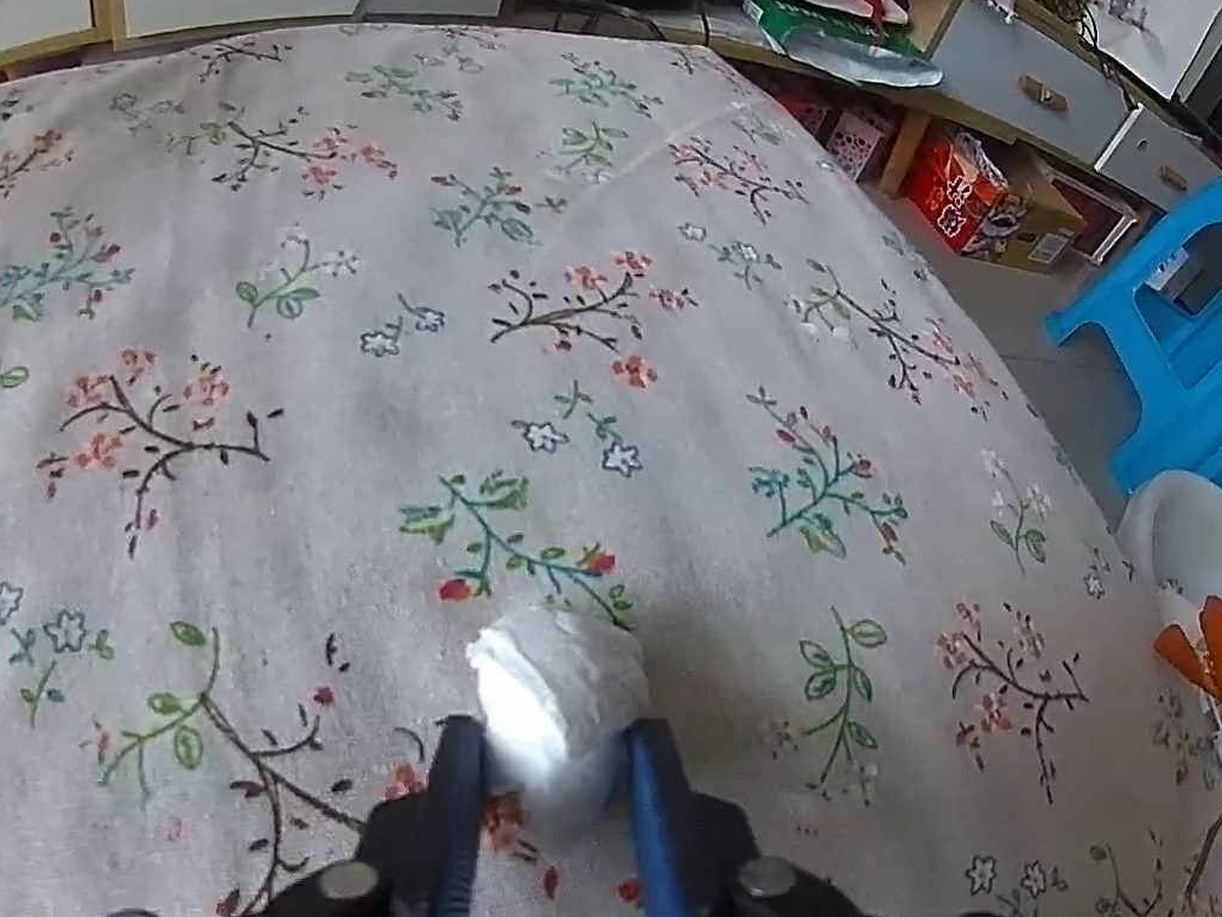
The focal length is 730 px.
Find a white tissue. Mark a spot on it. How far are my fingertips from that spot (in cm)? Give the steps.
Where the fingertips would meet: pixel (552, 751), depth ~ 13.1 cm
White tissue: pixel (558, 679), depth ~ 11.7 cm
Ahead = object depth - fingertip depth = 11.7 - 13.1 = -1.4 cm
Right of the fingertips ~ 0.1 cm
Down from the fingertips ~ -1.6 cm
Total distance = sqrt(ahead**2 + right**2 + down**2) = sqrt((-1.4)**2 + 0.1**2 + (-1.6)**2) = 2.1 cm
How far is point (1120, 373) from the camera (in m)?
0.91
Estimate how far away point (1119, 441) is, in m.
0.80
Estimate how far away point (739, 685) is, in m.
0.14
